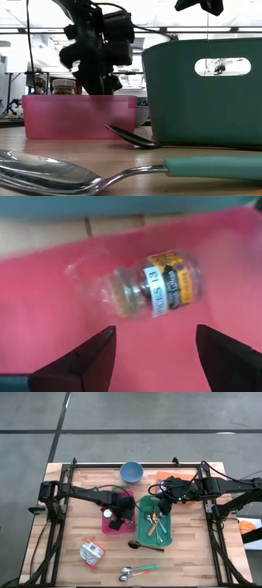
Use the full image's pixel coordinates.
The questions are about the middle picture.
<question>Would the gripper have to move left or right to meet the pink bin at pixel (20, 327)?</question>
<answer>For the pink bin at pixel (20, 327), it's left.</answer>
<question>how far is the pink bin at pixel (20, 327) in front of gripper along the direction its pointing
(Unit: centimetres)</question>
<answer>Looks like 2.5 centimetres.</answer>
